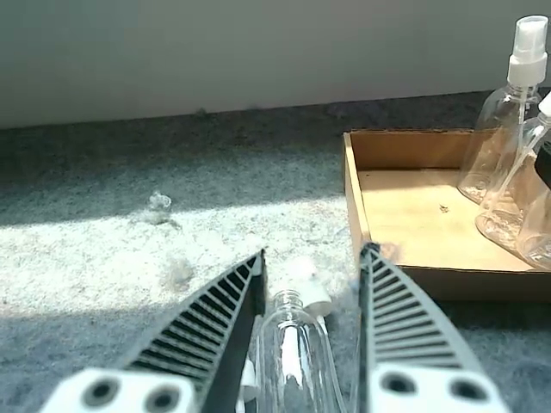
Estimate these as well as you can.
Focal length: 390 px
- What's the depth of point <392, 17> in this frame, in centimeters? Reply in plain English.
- Point <392, 17> is at a depth of 41.5 cm.
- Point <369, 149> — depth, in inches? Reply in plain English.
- The distance from the camera to point <369, 149> is 14.1 in.
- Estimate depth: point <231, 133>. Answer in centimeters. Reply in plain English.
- Point <231, 133> appears at a camera distance of 43.1 cm.
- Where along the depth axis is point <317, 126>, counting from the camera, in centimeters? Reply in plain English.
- The range from the camera to point <317, 126> is 43.8 cm.
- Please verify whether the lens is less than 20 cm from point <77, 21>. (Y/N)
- N
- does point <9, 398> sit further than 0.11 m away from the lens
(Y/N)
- Y
